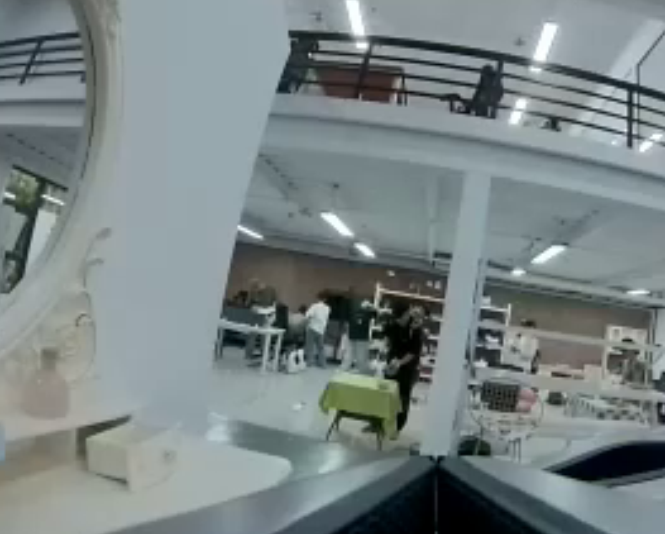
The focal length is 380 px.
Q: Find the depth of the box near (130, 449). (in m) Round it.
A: 0.6 metres
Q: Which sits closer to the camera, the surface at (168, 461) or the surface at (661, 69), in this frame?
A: The surface at (168, 461)
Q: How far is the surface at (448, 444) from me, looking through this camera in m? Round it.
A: 2.7 metres
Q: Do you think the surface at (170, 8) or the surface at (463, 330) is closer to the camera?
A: The surface at (170, 8)
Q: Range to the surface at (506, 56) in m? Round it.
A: 3.1 metres
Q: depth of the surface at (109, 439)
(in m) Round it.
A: 0.6 metres
